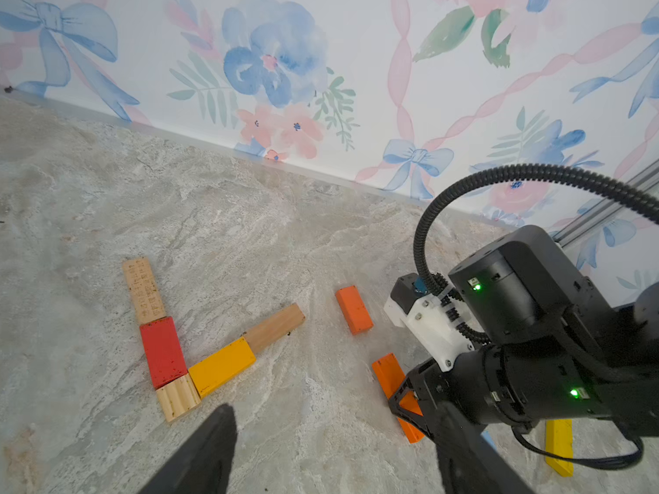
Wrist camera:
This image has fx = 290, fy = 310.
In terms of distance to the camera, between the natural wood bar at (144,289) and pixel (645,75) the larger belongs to pixel (645,75).
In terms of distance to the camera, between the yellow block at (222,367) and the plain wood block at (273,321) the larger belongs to the plain wood block.
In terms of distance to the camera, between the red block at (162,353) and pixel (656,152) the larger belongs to pixel (656,152).
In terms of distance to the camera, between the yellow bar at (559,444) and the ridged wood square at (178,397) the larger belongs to the yellow bar.
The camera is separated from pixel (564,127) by 54.3 centimeters.
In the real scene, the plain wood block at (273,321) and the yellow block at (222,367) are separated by 7.1 centimeters, point to point.
